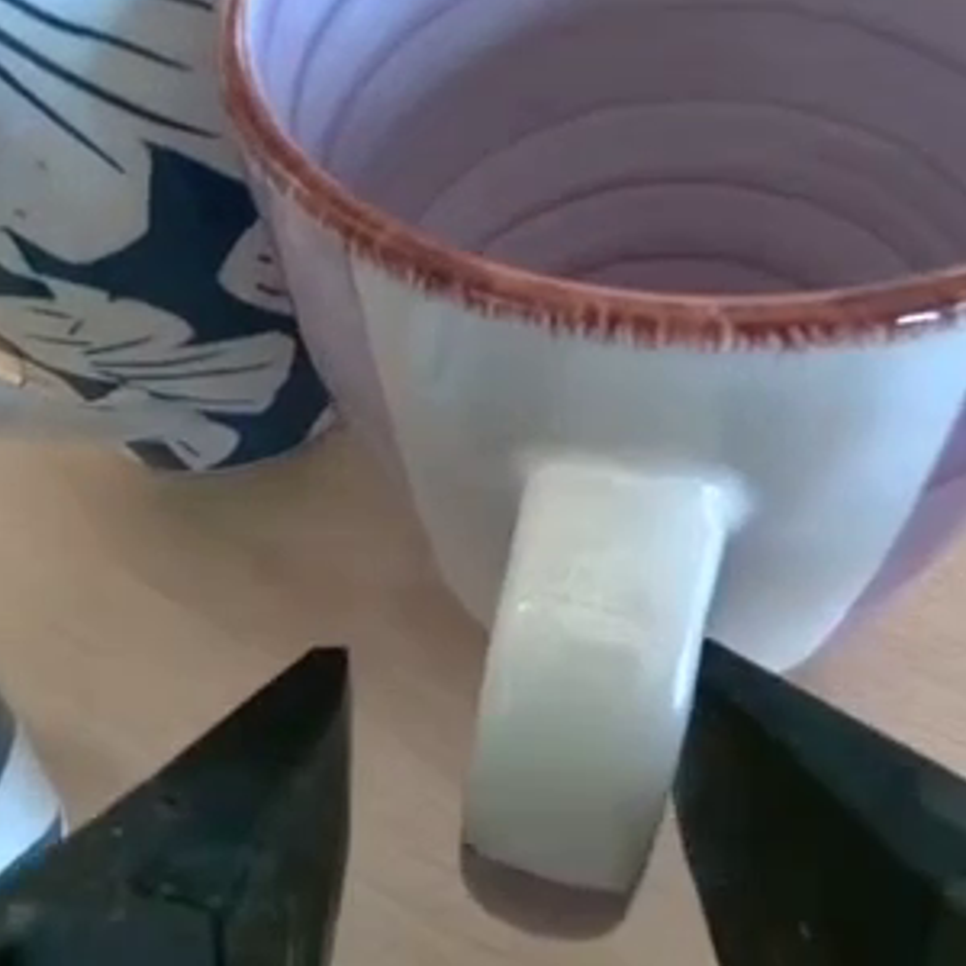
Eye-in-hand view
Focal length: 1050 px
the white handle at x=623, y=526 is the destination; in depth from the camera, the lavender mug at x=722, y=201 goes closer
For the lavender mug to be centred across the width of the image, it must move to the left.
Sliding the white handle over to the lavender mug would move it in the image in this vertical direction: up.
